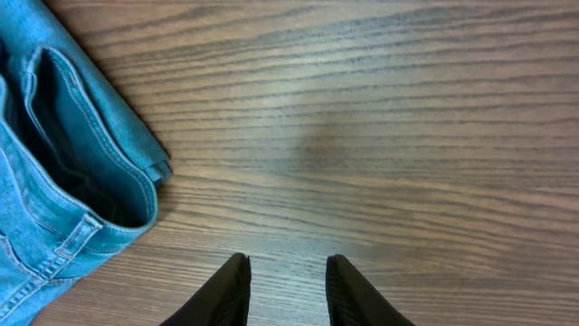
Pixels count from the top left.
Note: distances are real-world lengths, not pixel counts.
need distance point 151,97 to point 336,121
Around 145 mm.
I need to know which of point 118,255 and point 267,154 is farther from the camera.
Point 118,255 is more distant.
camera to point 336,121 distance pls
It's about 216 mm away.
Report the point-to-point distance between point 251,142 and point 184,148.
That's roughly 56 mm.
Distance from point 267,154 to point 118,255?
Roughly 167 mm.
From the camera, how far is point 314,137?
Maybe 220 mm.
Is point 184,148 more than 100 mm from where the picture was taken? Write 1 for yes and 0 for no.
1
